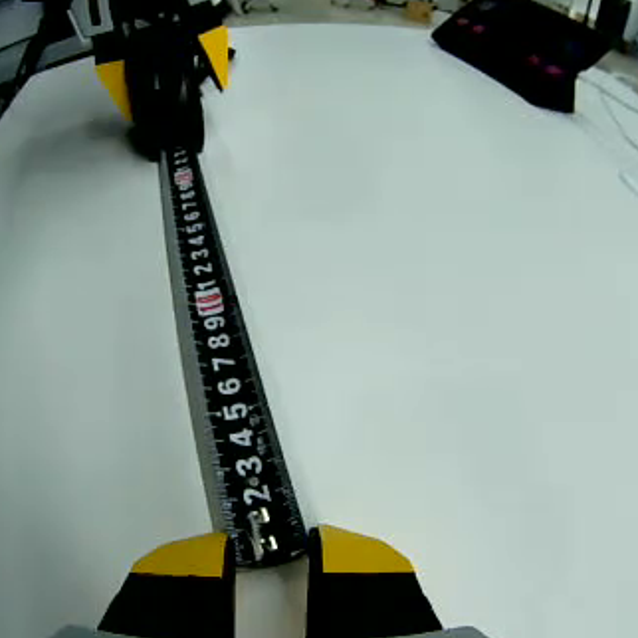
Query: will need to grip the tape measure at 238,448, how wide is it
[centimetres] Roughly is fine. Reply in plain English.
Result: The estimated width of the tape measure at 238,448 is 3cm.
